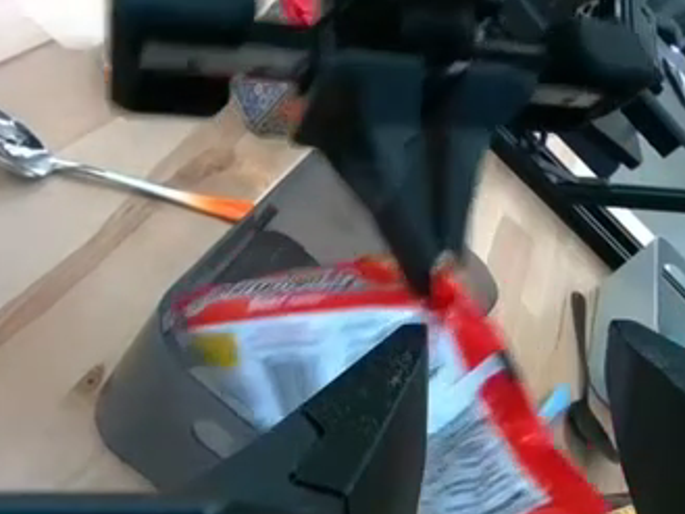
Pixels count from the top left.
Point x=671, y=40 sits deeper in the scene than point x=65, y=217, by 1027 millimetres.
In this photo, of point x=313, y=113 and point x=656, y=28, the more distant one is point x=656, y=28.
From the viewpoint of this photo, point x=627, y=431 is 91 millimetres away.
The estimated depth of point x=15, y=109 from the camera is 375 millimetres.
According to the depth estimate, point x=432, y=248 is 212 millimetres from the camera.
